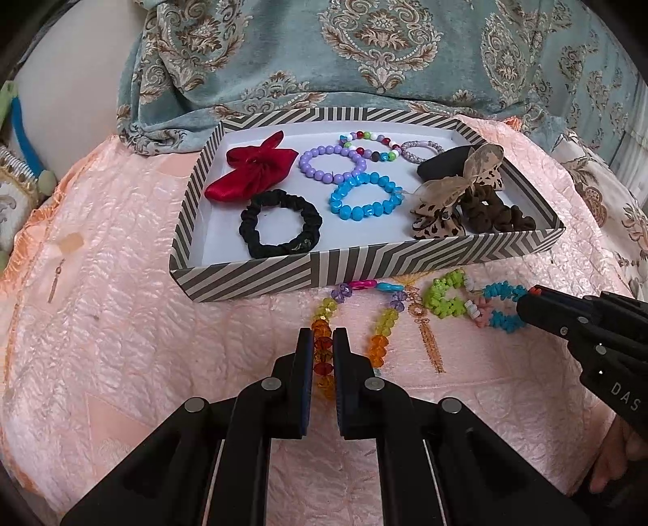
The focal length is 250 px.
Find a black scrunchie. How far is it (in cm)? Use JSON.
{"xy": [307, 240], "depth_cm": 16.4}
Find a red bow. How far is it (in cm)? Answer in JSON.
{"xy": [262, 167], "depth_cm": 19.3}
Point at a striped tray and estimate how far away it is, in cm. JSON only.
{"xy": [244, 278], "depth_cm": 13.0}
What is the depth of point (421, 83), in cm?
31.7
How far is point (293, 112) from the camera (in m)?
0.254
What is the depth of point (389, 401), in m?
0.069
